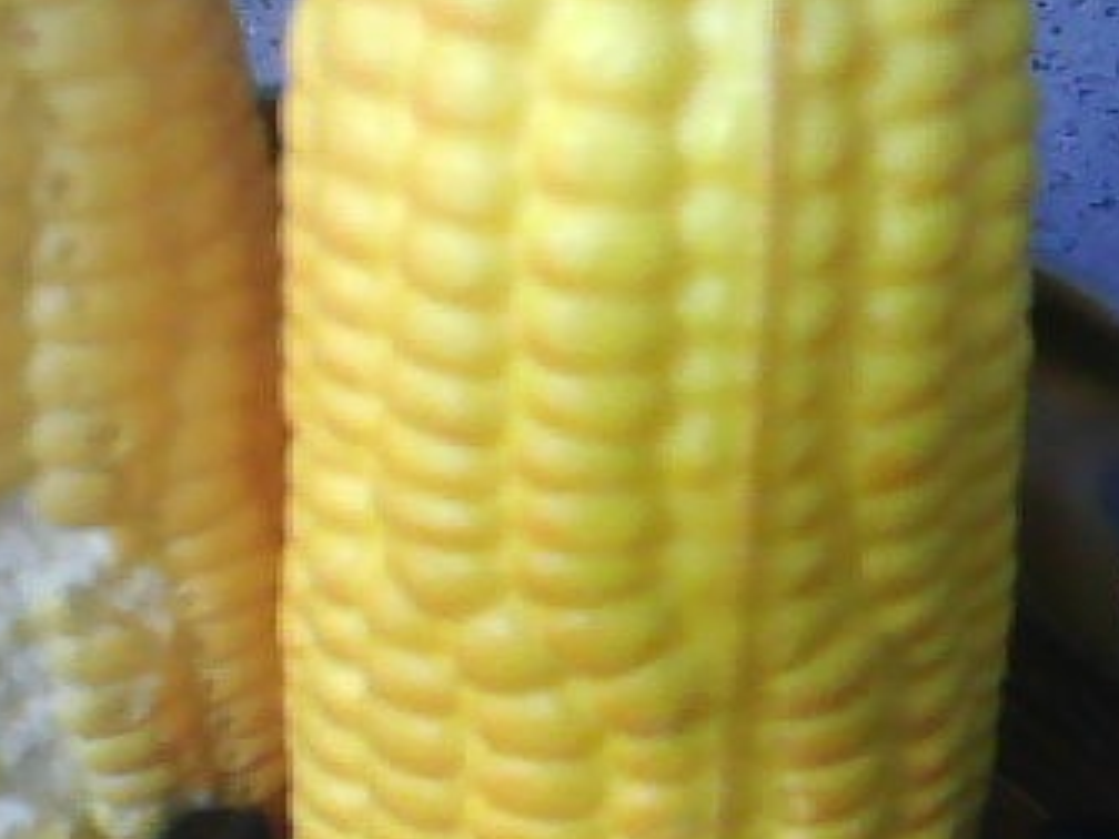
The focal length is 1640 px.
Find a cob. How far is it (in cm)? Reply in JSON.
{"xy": [661, 104], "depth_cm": 7.5}
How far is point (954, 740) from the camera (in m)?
0.095
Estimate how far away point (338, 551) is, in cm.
9.0
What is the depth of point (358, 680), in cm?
9.2
